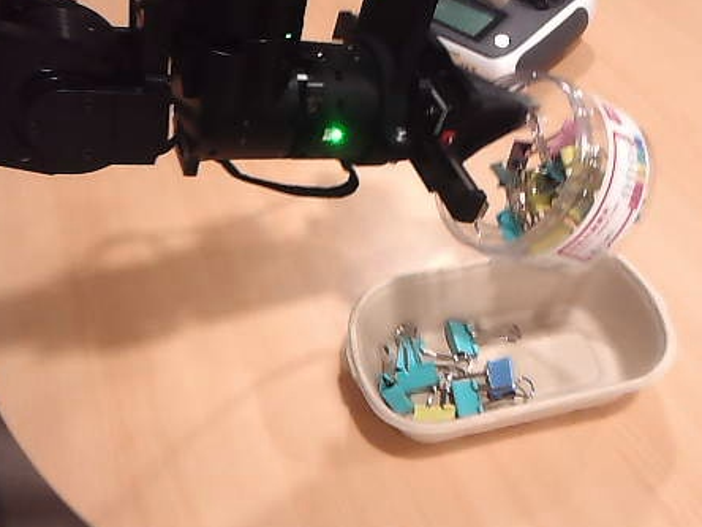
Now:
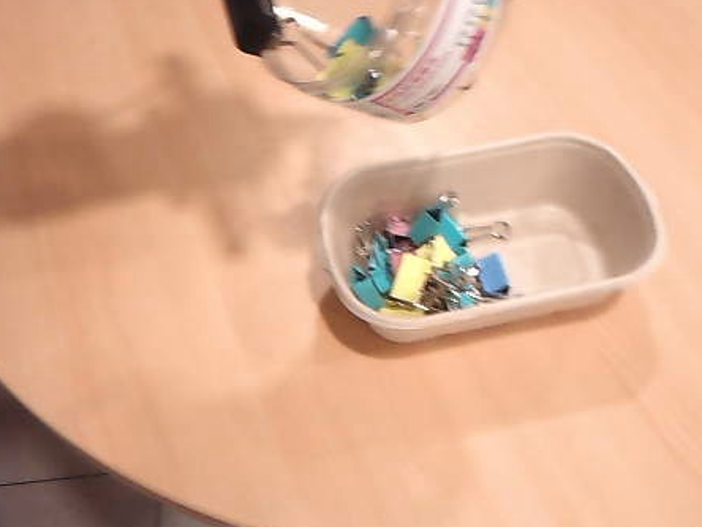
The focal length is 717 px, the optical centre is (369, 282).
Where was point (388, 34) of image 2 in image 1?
moved
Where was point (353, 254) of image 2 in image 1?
[381, 362]
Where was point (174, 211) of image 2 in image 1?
[212, 318]
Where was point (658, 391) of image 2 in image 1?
[676, 488]
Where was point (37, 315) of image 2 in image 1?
[86, 421]
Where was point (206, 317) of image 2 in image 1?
[242, 419]
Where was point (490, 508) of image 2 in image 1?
out of view
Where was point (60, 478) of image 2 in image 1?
out of view
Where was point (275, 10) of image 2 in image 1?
moved
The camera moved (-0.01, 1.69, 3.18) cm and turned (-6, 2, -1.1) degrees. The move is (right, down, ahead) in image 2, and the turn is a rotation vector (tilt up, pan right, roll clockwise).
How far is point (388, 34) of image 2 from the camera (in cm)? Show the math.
In image 1: it moved, so can't triangulate
Depth ≈ 29.8 cm
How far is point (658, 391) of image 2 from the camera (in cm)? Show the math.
In image 1: (676, 488)
Lens distortion: small
Without the rotation = (676, 488) rotated by (6, -2, 1.1) degrees = (637, 412)
Disparity in x = 637 − 658 = -21 px
Pixels from centre = 637 − 369 = 268 px
Depth = (focal length × move right − pixels from centre × move ahead) / disparity = (717 × (-0.01) − 268 × 3.18) / (-21) = (-7.17 − 852.24) / (-21) = -859.41 / (-21) = 40.9 cm
